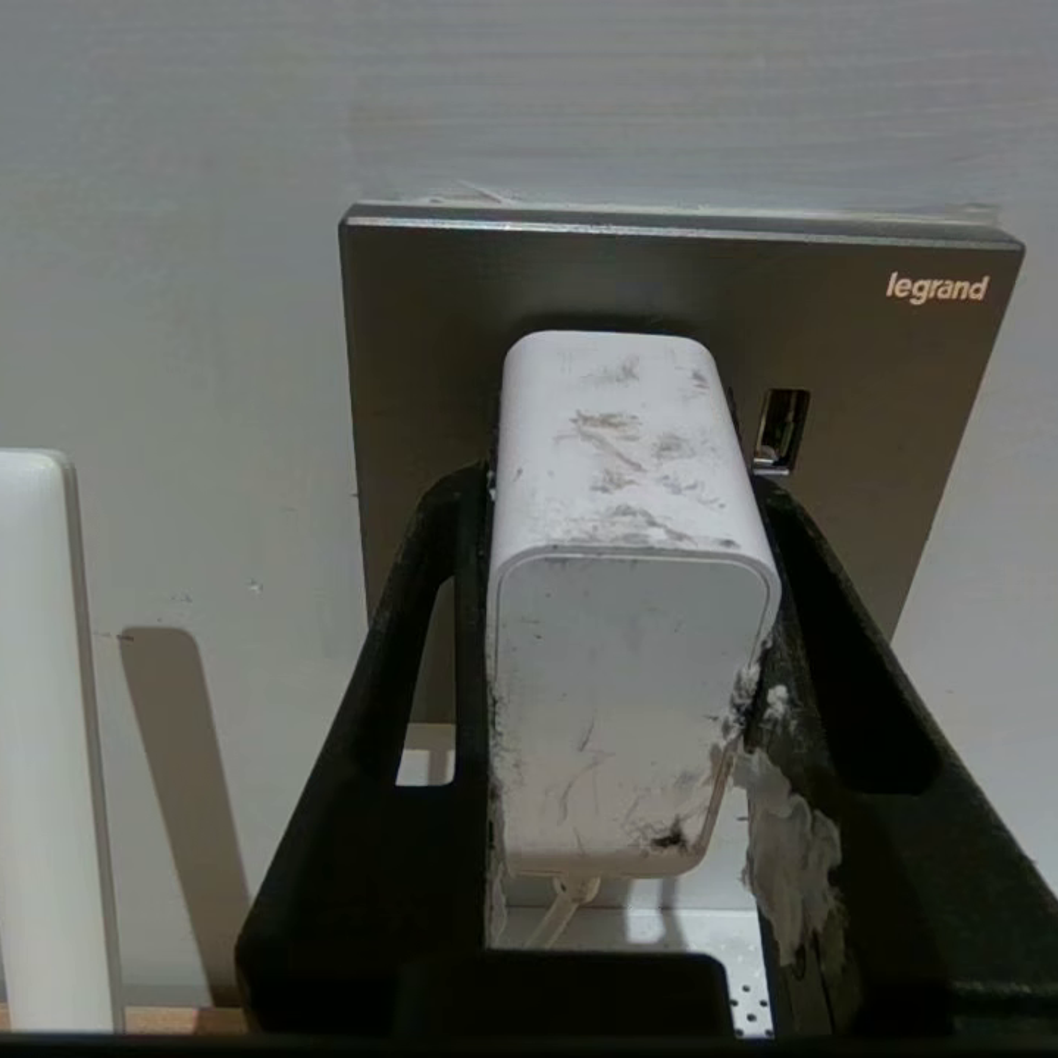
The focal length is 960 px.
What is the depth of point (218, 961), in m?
0.22
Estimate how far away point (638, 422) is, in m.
0.11
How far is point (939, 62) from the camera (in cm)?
11.9
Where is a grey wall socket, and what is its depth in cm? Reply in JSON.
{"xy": [875, 426], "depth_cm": 13.8}
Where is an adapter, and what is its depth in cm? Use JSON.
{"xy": [629, 587], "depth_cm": 9.5}
